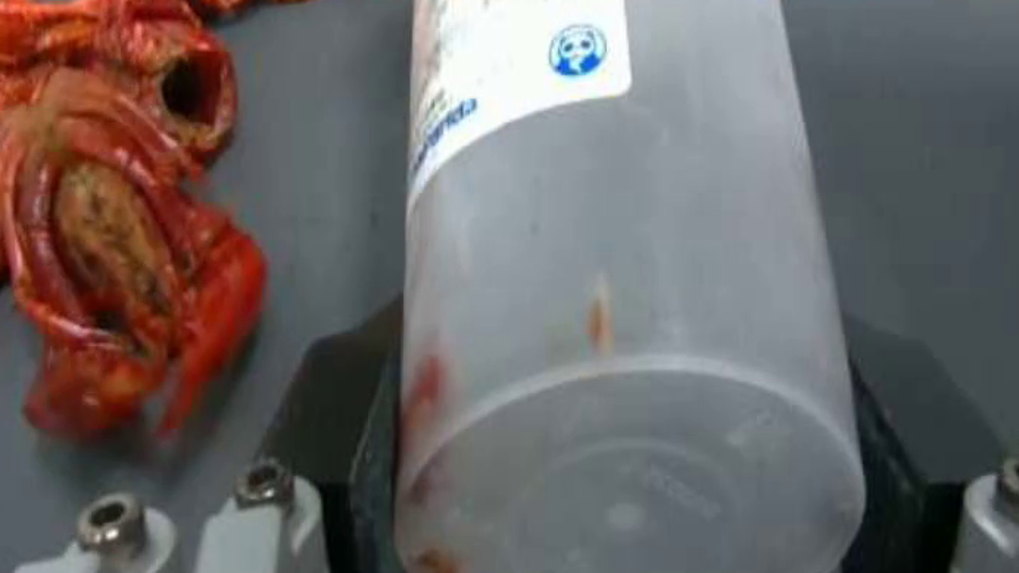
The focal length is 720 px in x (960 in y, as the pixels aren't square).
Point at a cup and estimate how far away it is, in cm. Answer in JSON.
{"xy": [603, 137], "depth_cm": 9.1}
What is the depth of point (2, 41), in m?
0.169
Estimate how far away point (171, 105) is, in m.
0.177
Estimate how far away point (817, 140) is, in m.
0.194
